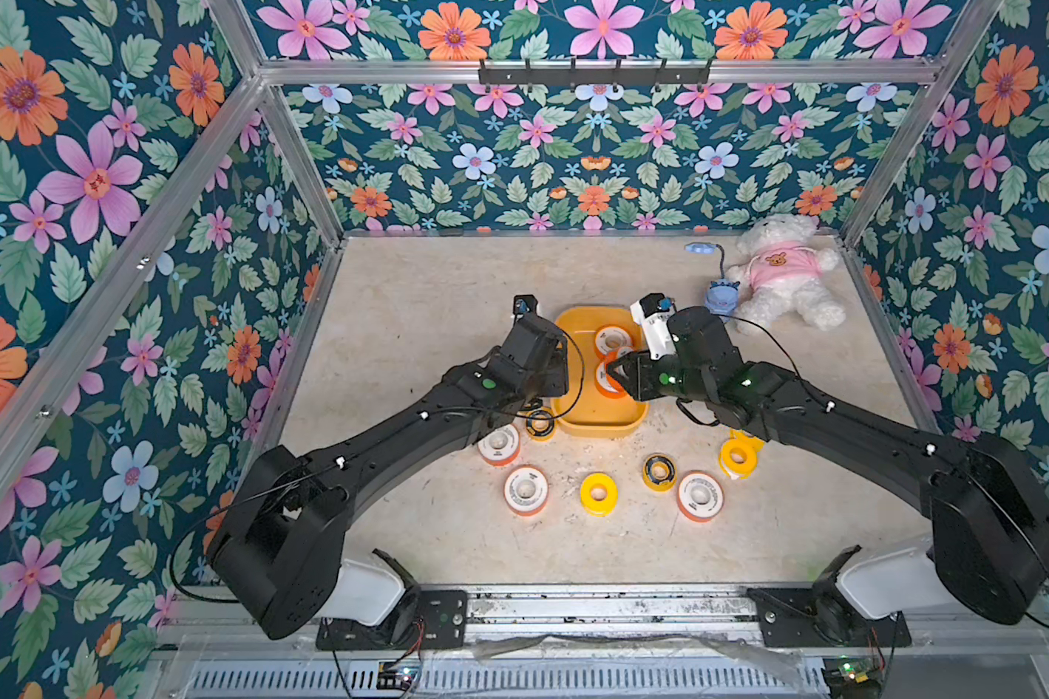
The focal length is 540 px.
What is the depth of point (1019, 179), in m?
0.813
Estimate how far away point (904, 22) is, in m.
0.903
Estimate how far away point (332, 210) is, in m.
1.211
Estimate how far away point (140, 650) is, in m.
0.717
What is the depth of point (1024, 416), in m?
0.815
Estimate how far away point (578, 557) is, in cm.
81.1
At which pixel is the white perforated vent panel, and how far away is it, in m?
(685, 677), 0.713 m
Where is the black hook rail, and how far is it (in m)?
(526, 74), 0.937 m
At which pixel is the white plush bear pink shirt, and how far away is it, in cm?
(781, 268), 105.2 cm
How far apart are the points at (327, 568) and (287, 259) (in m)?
0.799
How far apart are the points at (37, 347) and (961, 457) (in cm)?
91.6
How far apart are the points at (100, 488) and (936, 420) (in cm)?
129.3
